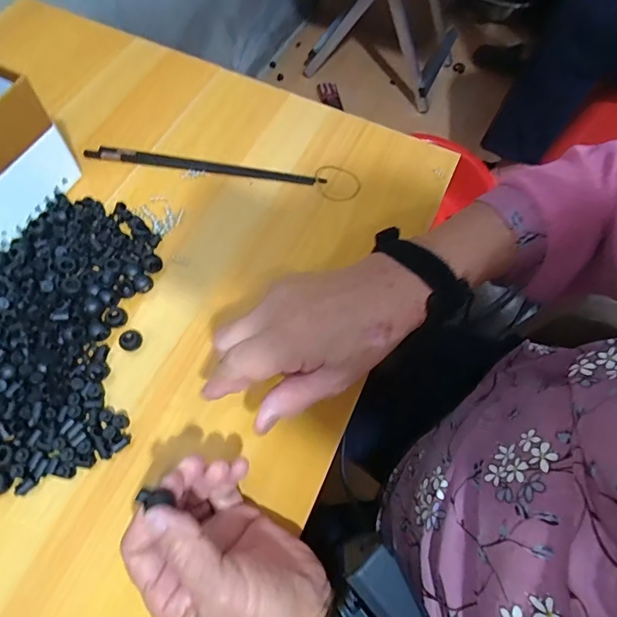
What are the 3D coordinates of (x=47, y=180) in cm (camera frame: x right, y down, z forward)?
(-24.8, -12.1, 41.9)

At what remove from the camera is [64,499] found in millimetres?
320

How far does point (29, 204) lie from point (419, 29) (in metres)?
1.202

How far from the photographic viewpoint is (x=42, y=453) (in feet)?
1.069

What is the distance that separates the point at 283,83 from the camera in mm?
1347

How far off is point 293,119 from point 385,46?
1078mm

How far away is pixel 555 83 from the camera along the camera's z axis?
3.000ft

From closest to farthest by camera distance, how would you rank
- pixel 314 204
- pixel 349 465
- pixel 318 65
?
1. pixel 314 204
2. pixel 349 465
3. pixel 318 65

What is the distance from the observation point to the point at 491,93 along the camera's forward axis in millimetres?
1299

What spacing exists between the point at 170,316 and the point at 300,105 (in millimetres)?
294

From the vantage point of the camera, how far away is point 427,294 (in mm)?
283

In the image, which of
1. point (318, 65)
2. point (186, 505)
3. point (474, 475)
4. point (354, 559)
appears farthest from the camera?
point (318, 65)

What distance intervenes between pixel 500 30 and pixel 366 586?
1.665 metres

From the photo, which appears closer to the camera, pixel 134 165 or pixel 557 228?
pixel 557 228

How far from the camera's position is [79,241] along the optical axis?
0.403 meters

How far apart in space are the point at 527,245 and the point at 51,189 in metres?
0.420

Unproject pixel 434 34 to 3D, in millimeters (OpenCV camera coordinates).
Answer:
(362, -788, 1273)

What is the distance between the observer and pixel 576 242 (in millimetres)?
305

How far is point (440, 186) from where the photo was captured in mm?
470

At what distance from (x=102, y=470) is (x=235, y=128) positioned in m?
0.393

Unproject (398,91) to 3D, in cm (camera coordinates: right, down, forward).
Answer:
(27.3, -66.0, 134.4)

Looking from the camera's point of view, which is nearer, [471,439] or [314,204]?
[471,439]

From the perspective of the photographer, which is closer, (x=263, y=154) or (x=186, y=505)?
(x=186, y=505)
